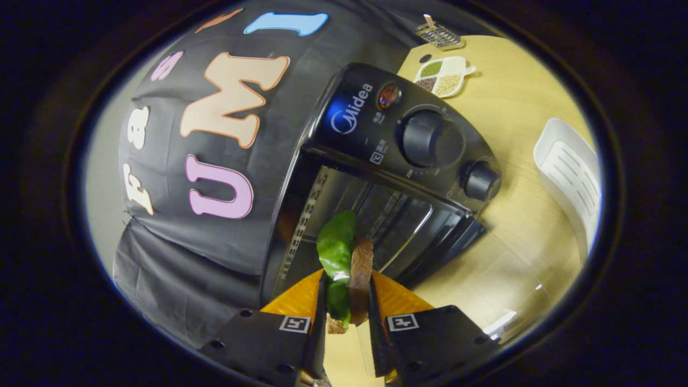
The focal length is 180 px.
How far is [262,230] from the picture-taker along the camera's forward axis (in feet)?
2.31

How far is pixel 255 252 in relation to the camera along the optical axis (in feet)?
2.48

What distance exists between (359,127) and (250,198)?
65.0cm

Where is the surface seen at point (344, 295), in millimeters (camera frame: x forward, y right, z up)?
(102, -2, -73)

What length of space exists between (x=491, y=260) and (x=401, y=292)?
0.12 metres

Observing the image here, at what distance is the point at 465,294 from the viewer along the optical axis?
0.14m

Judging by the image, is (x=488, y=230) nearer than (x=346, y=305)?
No

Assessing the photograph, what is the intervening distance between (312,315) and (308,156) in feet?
0.31

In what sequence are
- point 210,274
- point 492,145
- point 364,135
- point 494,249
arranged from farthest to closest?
point 210,274, point 492,145, point 494,249, point 364,135

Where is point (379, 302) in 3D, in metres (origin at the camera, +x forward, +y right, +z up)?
(0.084, 0.018, -0.066)

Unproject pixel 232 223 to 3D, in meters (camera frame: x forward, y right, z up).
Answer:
(0.649, -0.510, -0.117)

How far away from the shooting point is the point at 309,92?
0.44 meters

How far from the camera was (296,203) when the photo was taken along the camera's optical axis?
0.10 meters

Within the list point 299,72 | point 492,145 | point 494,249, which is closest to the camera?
point 494,249

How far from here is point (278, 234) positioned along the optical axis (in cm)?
11.4

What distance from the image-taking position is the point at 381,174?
9.9 cm

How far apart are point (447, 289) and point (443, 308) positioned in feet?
0.46

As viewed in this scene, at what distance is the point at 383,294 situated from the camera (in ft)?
0.30

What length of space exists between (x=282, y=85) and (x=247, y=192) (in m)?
0.45

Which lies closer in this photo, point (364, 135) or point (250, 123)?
point (364, 135)

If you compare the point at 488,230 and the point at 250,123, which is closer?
the point at 488,230

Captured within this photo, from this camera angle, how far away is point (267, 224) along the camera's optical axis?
0.69 metres

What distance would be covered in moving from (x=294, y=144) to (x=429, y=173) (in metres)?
0.52
